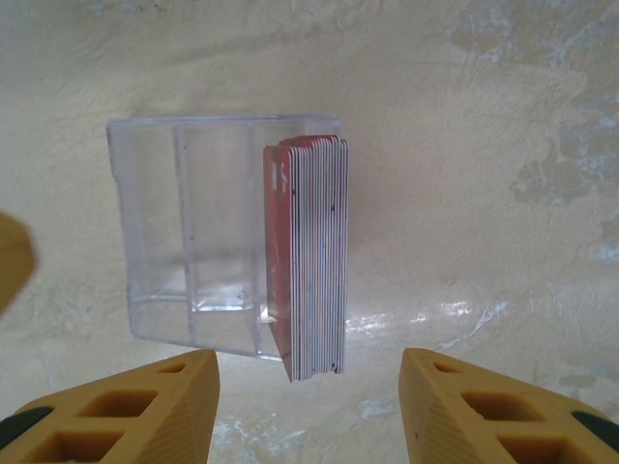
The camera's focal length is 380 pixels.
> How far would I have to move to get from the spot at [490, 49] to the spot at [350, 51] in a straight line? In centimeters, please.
6.8 cm
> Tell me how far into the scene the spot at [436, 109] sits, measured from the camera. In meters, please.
0.192 m, roughly.
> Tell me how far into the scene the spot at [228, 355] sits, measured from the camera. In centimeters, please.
That's 23.5 cm.
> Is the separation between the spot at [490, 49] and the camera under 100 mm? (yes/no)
No.
